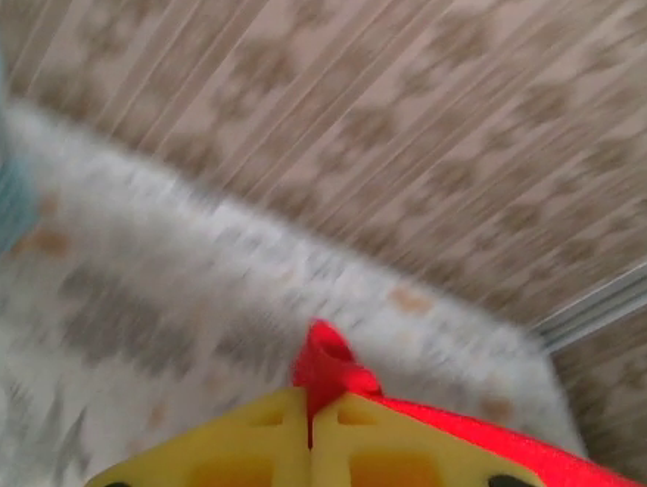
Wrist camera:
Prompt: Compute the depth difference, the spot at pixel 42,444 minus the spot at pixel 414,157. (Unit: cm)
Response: -28.8 centimeters

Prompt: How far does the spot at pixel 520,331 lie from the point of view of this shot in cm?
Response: 98.6 centimeters

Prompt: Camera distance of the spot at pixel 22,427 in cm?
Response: 38.5 centimeters

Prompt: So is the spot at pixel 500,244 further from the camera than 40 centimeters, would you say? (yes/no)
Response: yes

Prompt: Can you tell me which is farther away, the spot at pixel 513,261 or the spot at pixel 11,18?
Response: the spot at pixel 513,261

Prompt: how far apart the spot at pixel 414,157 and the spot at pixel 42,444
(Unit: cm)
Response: 47.7 centimeters

